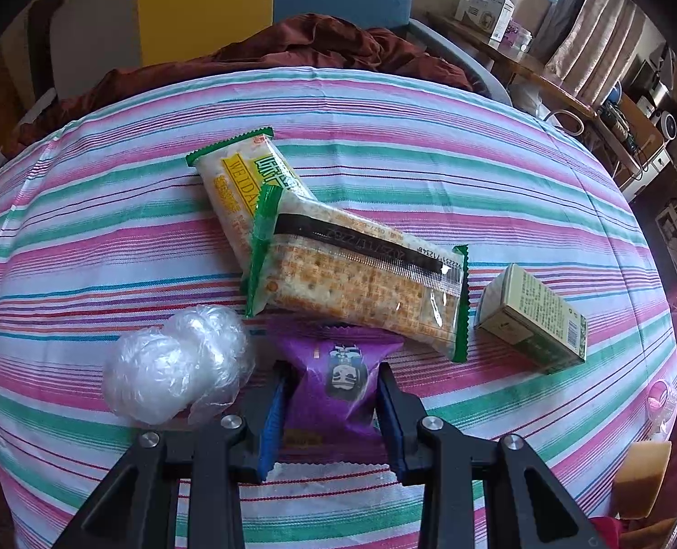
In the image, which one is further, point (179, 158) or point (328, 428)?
point (179, 158)

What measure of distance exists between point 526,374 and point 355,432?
0.376ft

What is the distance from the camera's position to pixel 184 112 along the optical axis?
198mm

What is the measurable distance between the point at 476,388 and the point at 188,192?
20.7cm

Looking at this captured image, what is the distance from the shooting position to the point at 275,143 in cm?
18.6

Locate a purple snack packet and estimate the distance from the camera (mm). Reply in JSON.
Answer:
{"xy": [337, 400], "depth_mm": 89}

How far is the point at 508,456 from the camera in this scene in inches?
2.17

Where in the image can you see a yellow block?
[642,477]

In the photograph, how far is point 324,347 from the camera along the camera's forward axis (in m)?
0.102

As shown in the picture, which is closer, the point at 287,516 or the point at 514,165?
the point at 287,516

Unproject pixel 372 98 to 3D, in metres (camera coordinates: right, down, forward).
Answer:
(0.034, -0.173, 0.233)

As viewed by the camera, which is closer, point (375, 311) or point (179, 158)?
point (375, 311)

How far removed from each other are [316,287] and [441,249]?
63mm

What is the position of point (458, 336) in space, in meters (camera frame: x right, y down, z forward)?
(0.057, 0.028, 0.120)

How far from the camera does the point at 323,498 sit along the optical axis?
3.66 inches

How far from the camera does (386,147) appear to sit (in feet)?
0.653

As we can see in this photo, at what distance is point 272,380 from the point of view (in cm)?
9.5

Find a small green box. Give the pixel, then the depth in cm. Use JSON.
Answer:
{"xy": [532, 319], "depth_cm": 11.4}

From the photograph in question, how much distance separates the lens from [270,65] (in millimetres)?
263
